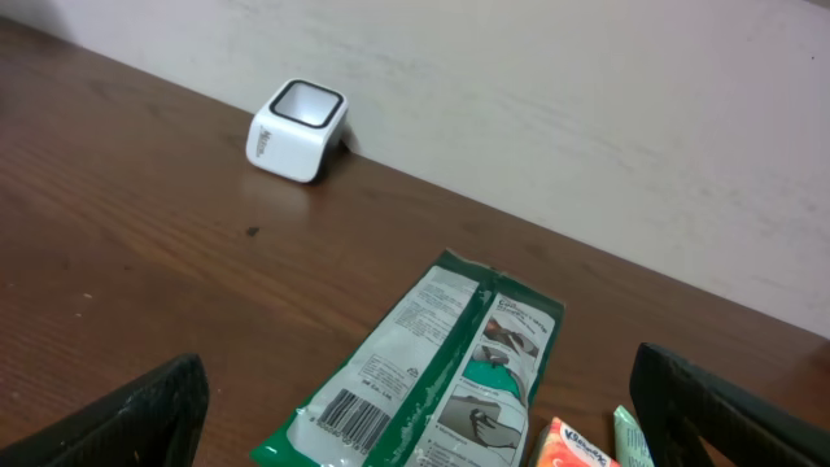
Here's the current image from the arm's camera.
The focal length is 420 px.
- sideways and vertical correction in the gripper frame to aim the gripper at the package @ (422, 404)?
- Right by 0.6 centimeters, then down by 14.7 centimeters
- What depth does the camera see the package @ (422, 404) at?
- 27.7 centimeters
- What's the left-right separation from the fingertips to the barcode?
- Left by 3.6 centimeters
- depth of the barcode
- 25.3 centimeters
